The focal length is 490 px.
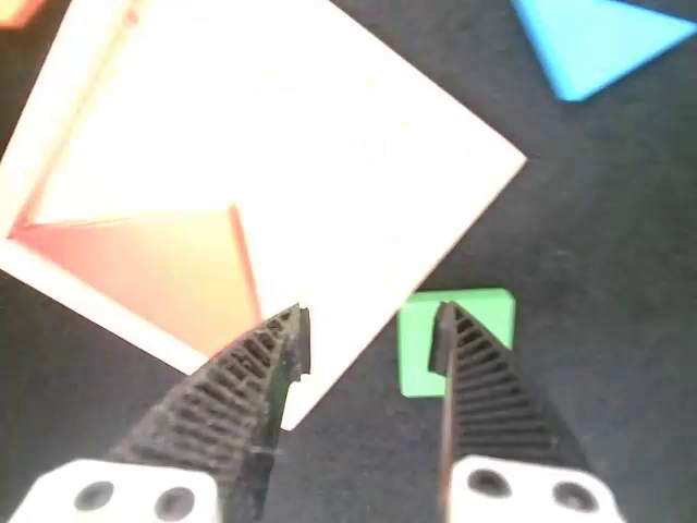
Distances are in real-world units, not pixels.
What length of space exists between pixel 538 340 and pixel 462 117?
0.264 feet

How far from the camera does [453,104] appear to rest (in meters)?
0.139

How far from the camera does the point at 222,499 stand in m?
0.074

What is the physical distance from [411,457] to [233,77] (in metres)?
0.146

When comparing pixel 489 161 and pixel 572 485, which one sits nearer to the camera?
pixel 572 485

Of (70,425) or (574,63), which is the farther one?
(70,425)

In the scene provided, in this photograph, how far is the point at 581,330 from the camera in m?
0.167

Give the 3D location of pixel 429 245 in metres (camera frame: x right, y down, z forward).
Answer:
(0.022, -0.005, 0.155)

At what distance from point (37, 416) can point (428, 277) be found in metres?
0.151

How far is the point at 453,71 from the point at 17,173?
5.12 inches

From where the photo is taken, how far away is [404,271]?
15.8cm

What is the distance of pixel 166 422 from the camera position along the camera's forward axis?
87 mm

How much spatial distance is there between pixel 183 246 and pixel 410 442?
109 mm

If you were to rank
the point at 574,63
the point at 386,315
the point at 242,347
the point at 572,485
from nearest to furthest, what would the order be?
the point at 572,485 < the point at 242,347 < the point at 574,63 < the point at 386,315

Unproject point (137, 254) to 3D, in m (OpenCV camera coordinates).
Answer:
(-0.069, -0.002, 0.154)

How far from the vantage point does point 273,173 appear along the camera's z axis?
0.146 m

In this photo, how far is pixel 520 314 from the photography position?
164 mm

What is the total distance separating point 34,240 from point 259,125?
79 mm

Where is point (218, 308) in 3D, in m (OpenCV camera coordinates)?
(-0.046, 0.015, 0.162)

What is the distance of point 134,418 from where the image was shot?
18.0 cm

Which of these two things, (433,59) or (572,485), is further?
(433,59)

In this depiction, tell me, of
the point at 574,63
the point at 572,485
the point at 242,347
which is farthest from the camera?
the point at 574,63

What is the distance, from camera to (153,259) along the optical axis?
0.507 feet
